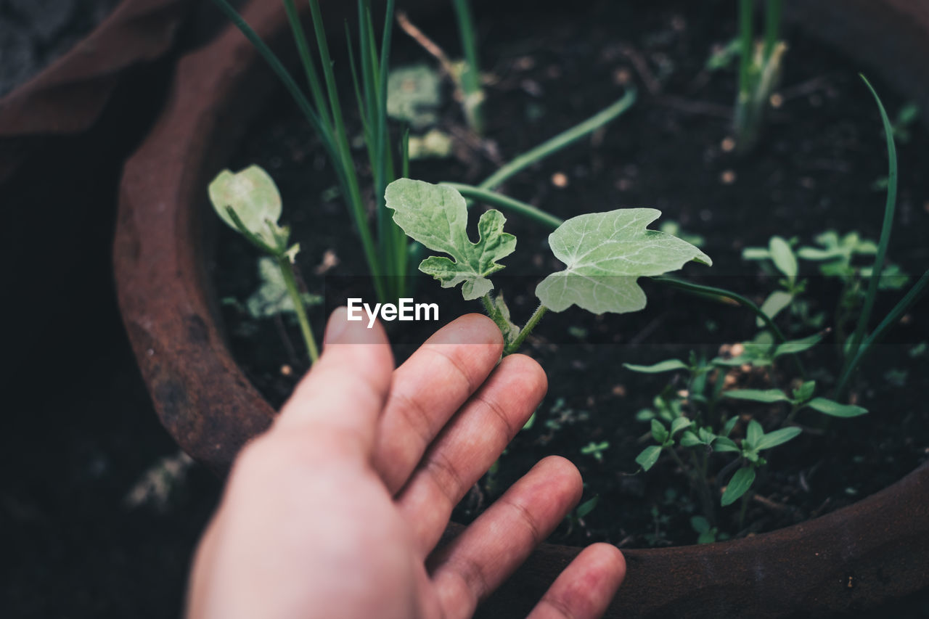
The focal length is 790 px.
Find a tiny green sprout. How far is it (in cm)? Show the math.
Position in the image: (574, 242)
Endpoints: (395, 220), (710, 262)
Size in the image = √((710 − 395)² + (262 − 220)²) = 318 px
Physical size ≈ 10.4 cm
Depth = focal length × physical size ÷ size in the image = 790 × 10.4 ÷ 318 = 25.8 cm
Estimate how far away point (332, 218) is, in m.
0.394
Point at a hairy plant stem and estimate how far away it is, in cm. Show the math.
Position in the image: (298, 307)
Endpoints: (281, 255), (316, 361)
Size in the image = √((316 − 281)² + (361 − 255)²) = 112 px
Physical size ≈ 4.4 cm
Depth = focal length × physical size ÷ size in the image = 790 × 4.4 ÷ 112 = 31.0 cm
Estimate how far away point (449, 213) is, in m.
0.266
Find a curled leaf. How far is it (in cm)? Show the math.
Position in the image: (451, 234)
Endpoints: (392, 182), (493, 284)
Size in the image = √((493 − 392)² + (284 − 182)²) = 144 px
Physical size ≈ 4.7 cm
Depth = focal length × physical size ÷ size in the image = 790 × 4.7 ÷ 144 = 25.8 cm
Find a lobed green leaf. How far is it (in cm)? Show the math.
Position in the image: (611, 260)
Endpoints: (537, 287), (689, 244)
Size in the image = √((689 − 537)² + (287 − 244)²) = 158 px
Physical size ≈ 5.0 cm
Depth = focal length × physical size ÷ size in the image = 790 × 5.0 ÷ 158 = 25.0 cm
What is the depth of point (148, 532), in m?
0.441
